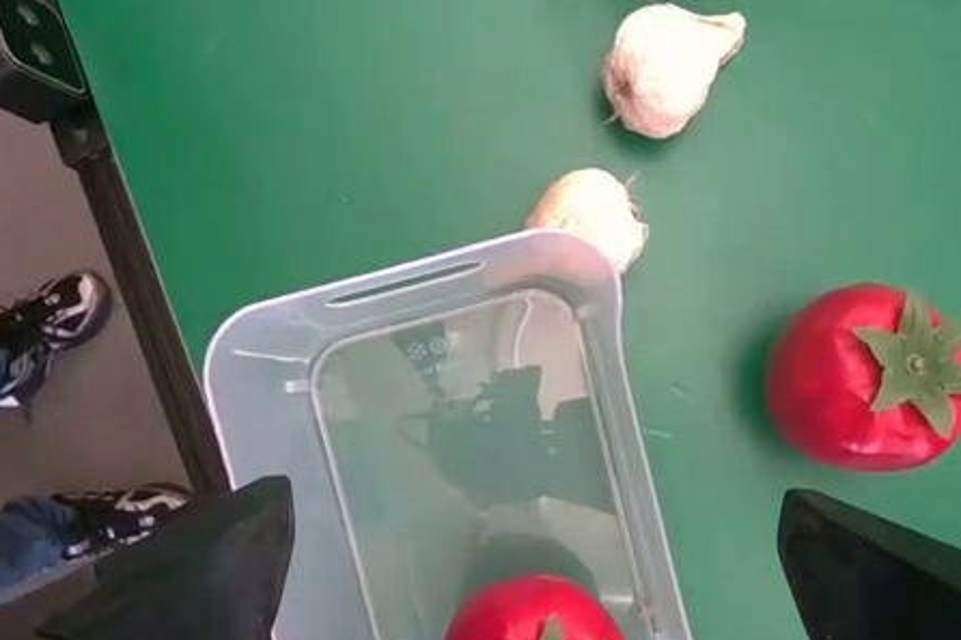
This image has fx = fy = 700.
Horizontally in the image, which side of the garlic bulb at (585, 205) is the gripper on?
=> left
Does the gripper undershoot the garlic bulb at (585, 205) with its fingertips when it advances 0.1m in its pointing direction? Answer yes or no.
=> yes
